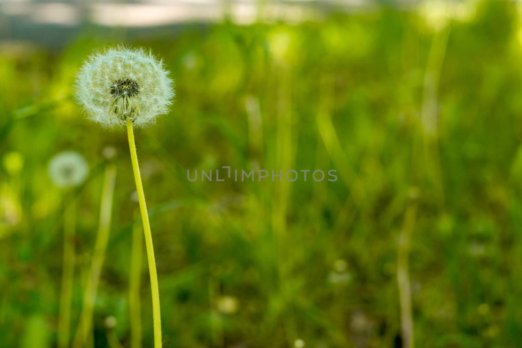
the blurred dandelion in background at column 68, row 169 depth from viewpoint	668mm
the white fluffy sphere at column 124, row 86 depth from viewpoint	399mm
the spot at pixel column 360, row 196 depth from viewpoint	813mm
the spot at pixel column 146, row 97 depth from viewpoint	401mm
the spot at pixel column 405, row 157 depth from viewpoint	897mm
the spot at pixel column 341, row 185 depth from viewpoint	832mm
